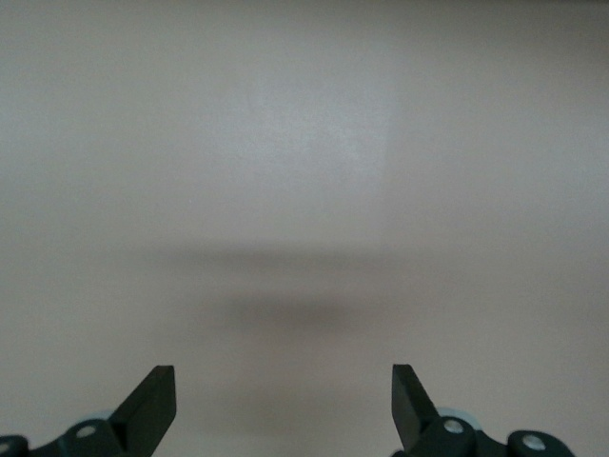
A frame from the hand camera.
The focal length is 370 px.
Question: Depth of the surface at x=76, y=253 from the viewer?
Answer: 526 millimeters

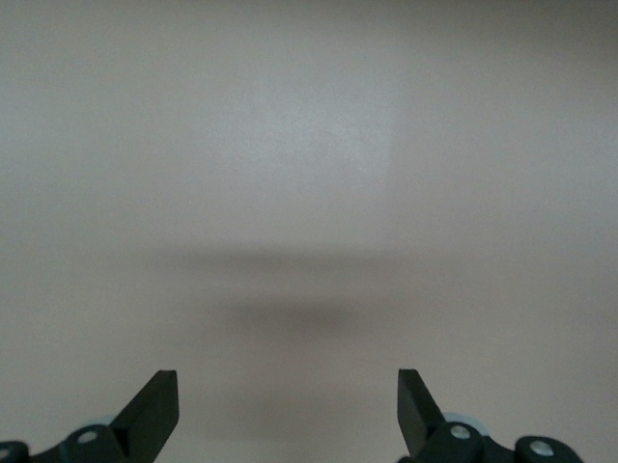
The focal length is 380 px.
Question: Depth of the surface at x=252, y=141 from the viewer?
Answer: 509 millimeters

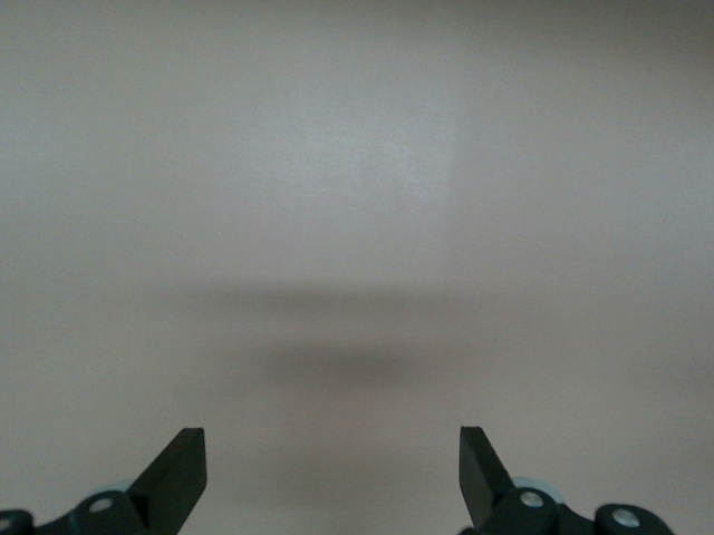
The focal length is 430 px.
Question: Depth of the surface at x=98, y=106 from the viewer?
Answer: 494 millimeters

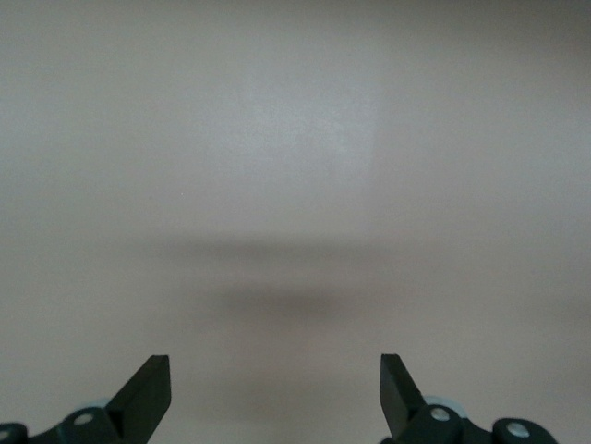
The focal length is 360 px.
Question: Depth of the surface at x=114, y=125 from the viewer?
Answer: 503 millimeters

